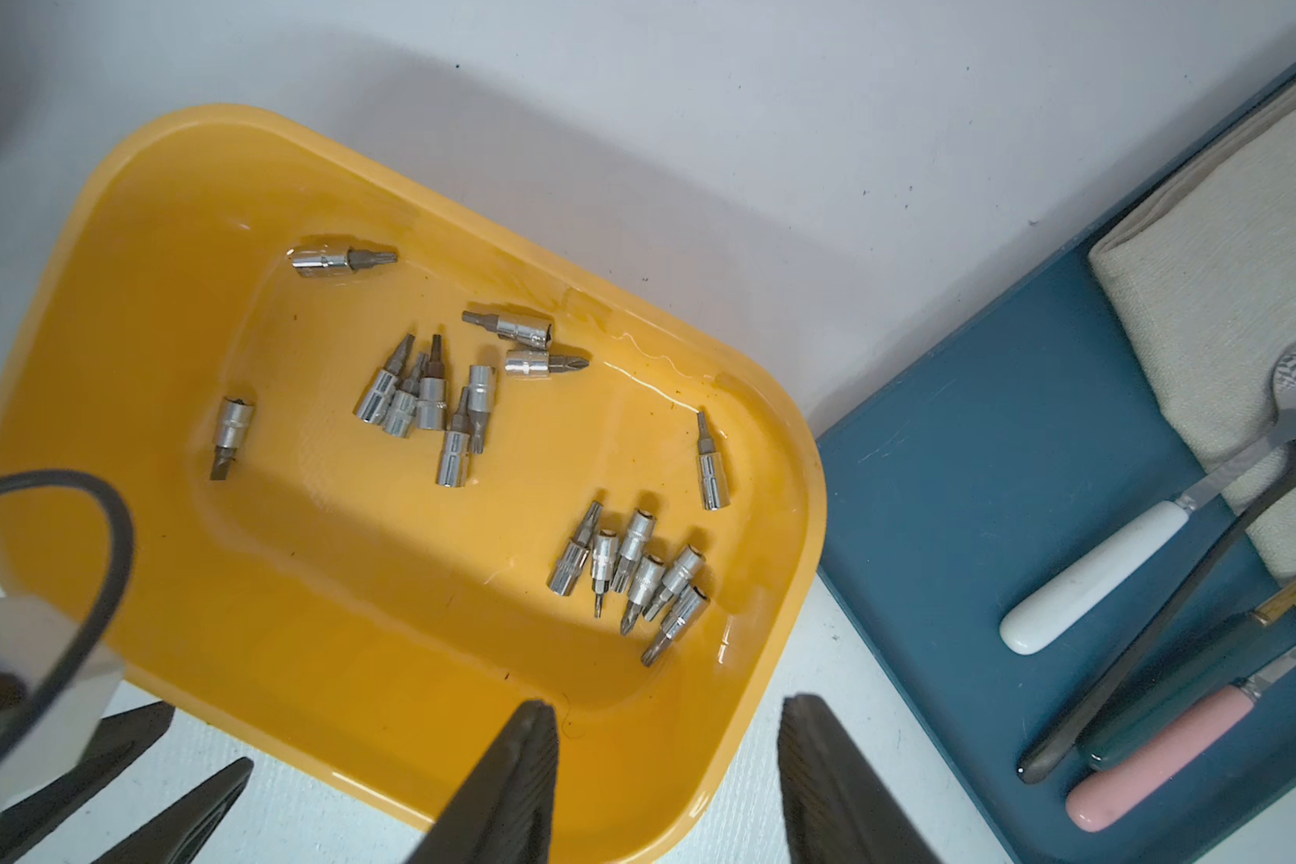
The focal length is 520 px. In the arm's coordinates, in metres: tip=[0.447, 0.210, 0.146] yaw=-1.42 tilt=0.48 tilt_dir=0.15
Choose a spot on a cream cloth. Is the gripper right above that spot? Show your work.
Cream cloth: at (1217, 266)
Spot straight below the gripper: (626, 548)
Error right in the picture ≈ 0.227 m
Error up in the picture ≈ 0.108 m
Picture right, in the arm's axes = (cos(yaw), sin(yaw)) = (cos(-1.42), sin(-1.42)) = (0.150, -0.989)
Picture up, in the arm's axes = (-sin(yaw), cos(yaw)) = (0.989, 0.150)
Move = error right × picture right + error up × picture up = 0.227 × (0.150, -0.989) + 0.108 × (0.989, 0.150) = (0.141, -0.208) m
New position = tip + move = (0.447, 0.210) + (0.141, -0.208) = (0.588, 0.002) m
Distance to move = √(0.141² + (-0.208)²) = 0.251 m
Lined up (within 0.02 m)? 0.251 ≥ 0.02, so no
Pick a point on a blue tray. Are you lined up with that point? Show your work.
Blue tray: at (1015, 444)
Spot straight below the gripper: (626, 548)
Error right in the picture ≈ 0.165 m
Error up in the picture ≈ 0.043 m
Picture right, in the arm's axes = (cos(yaw), sin(yaw)) = (cos(-1.42), sin(-1.42)) = (0.150, -0.989)
Picture up, in the arm's axes = (-sin(yaw), cos(yaw)) = (0.989, 0.150)
Move = error right × picture right + error up × picture up = 0.165 × (0.150, -0.989) + 0.043 × (0.989, 0.150) = (0.067, -0.157) m
New position = tip + move = (0.447, 0.210) + (0.067, -0.157) = (0.514, 0.053) m
Distance to move = √(0.067² + (-0.157)²) = 0.171 m
Lined up (within 0.02 m)? 0.171 ≥ 0.02, so no
